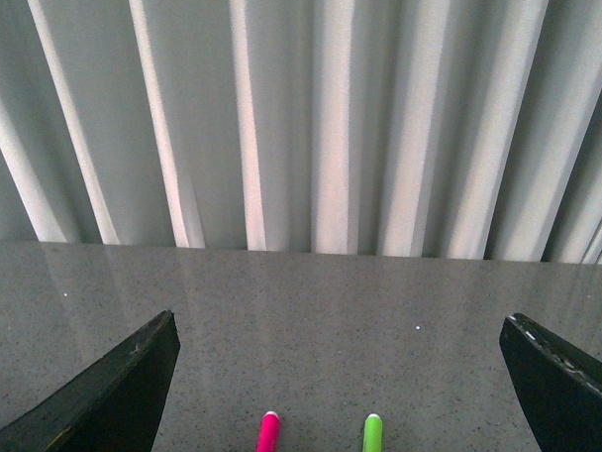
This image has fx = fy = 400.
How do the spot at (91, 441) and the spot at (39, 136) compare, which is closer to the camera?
the spot at (91, 441)
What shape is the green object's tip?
Rounded
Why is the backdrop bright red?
The backdrop isn't red; it is pale grey.
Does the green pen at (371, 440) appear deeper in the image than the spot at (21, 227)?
no
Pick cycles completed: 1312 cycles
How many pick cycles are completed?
1312 cycles
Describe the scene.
A dark grey, speckled surface stretches back to a pale grey curtain or panel with vertical folds. At the bottom edge, the tips of a pink and a green stick-like object poke into view. Dark, pointed shapes, likely the gripper's fingers, come in from the lower left and right corners.
